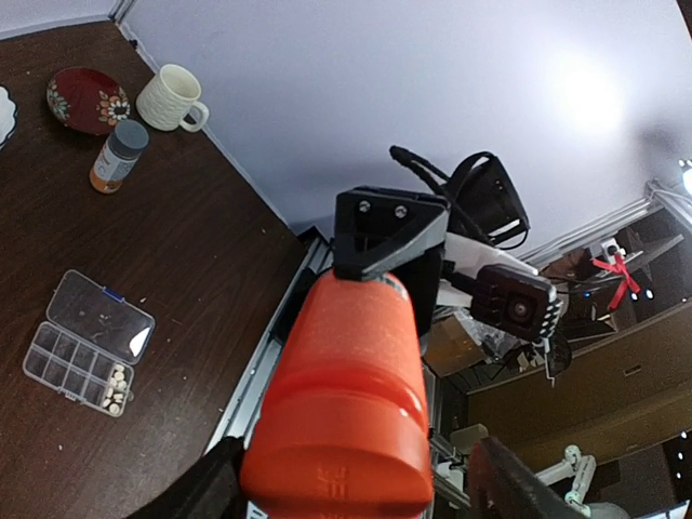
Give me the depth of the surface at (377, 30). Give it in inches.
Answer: 22.0 in.
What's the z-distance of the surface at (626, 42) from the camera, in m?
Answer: 0.451 m.
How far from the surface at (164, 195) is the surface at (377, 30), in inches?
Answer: 18.4 in.
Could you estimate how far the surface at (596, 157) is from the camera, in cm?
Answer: 59.6 cm.
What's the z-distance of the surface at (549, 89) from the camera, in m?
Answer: 0.549 m.
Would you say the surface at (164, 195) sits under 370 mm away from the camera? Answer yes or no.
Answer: No.
